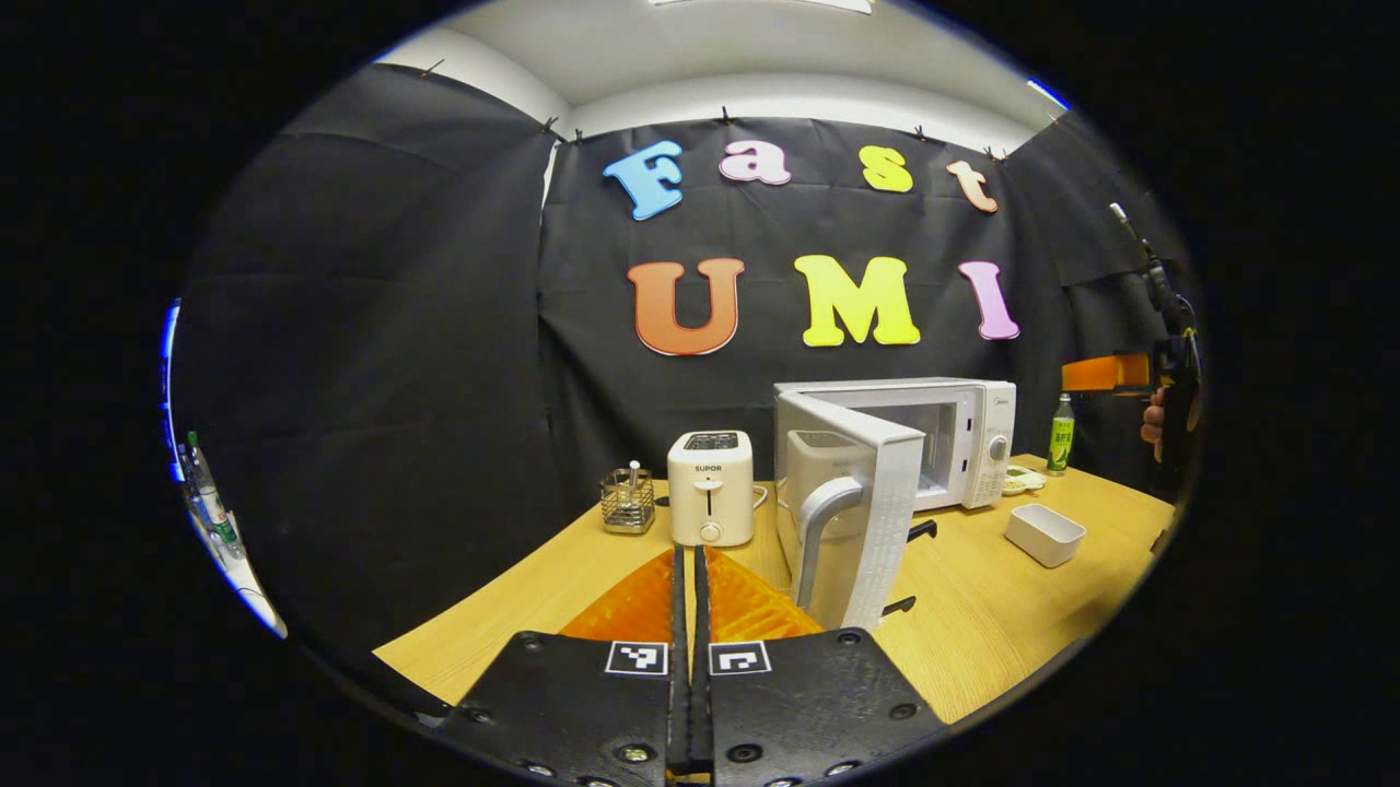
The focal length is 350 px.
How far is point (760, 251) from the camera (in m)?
0.86
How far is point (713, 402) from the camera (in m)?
0.86
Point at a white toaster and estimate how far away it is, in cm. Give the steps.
Location: (712, 455)
Endpoints: (668, 488), (753, 488)
Apparent size = 753 - 668 = 85 px
Real size: about 11.5 cm
Depth = focal length * real size / apparent size = 350 * 11.5 / 85 = 47.4 cm
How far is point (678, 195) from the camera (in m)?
0.87
